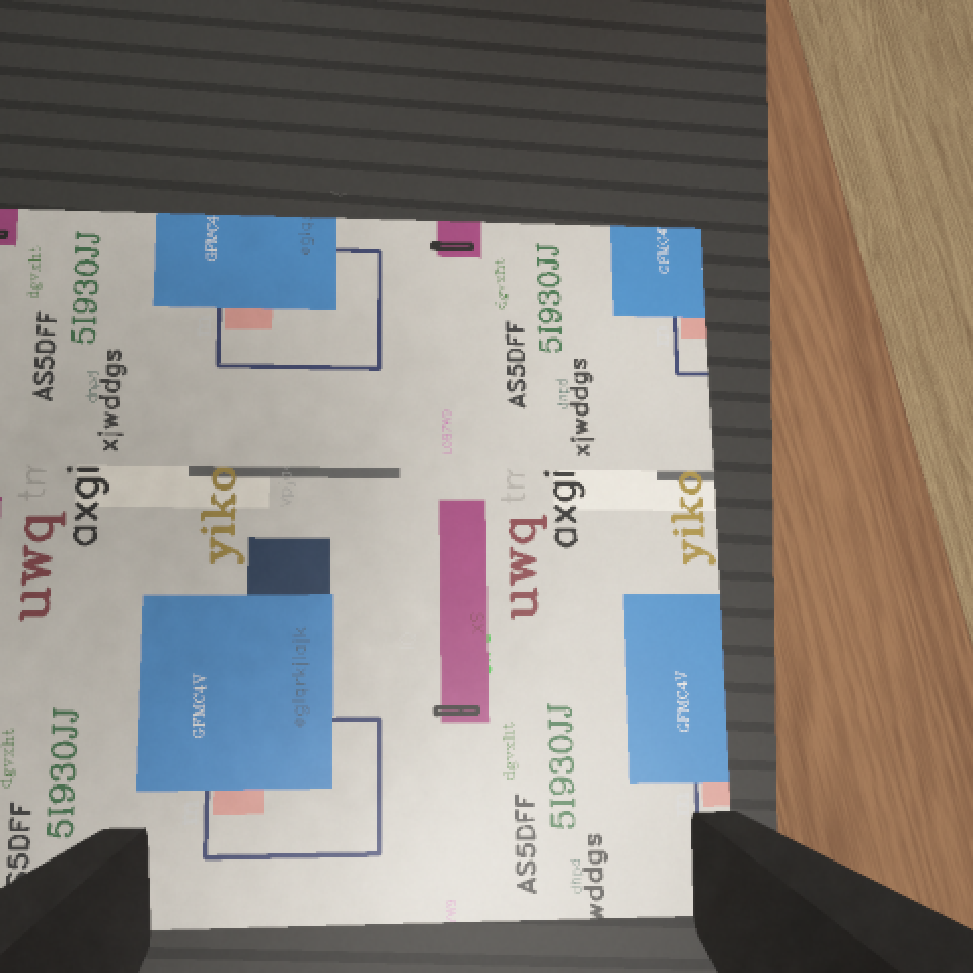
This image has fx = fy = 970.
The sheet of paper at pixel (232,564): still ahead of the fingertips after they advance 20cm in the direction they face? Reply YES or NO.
NO
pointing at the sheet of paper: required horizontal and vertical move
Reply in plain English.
The sideways and vertical offset from the gripper's axis to the sheet of paper is 5cm left and 3cm up.
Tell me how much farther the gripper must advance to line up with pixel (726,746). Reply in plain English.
To be level with pixel (726,746), the gripper must still advance 16cm.
